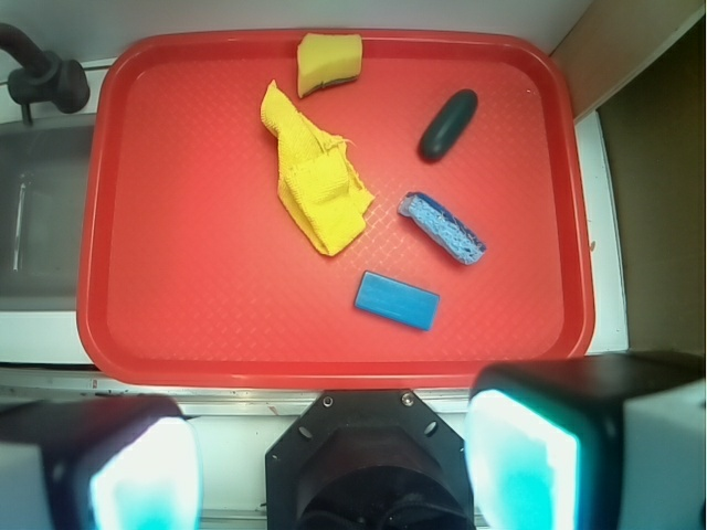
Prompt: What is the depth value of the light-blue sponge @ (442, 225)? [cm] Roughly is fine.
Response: 28

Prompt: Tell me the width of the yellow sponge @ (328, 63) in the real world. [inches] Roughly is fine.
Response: 2

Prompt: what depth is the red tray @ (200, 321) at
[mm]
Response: 285

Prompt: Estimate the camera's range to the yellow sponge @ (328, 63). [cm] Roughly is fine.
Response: 29

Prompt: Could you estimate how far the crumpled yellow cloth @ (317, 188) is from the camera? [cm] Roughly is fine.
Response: 27

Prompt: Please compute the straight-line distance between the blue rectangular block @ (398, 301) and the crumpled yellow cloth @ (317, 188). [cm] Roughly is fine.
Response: 11

